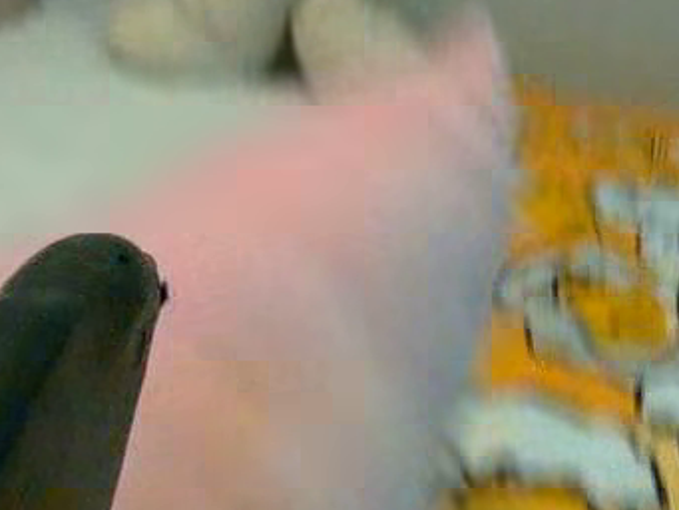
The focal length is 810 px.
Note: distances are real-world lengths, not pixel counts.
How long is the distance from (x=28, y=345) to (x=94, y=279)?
15 mm

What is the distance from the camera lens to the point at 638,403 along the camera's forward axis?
1.642ft

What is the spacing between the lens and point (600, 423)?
1.557 feet

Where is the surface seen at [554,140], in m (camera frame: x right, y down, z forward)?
(0.257, -0.137, 0.965)

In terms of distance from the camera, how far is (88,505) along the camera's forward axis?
0.08 m

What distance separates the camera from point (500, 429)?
0.46 meters

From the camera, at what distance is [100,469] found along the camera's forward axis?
0.284 ft

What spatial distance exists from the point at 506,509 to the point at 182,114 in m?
0.62

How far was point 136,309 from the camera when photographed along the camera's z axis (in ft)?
0.32

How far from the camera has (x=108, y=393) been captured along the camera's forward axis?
0.09m

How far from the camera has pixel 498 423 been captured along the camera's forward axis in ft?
1.52

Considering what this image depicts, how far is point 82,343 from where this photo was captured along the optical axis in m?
0.08

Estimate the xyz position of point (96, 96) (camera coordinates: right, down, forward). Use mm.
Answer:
(-273, -178, 909)

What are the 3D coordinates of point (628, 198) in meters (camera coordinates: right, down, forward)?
(0.300, -0.059, 0.837)
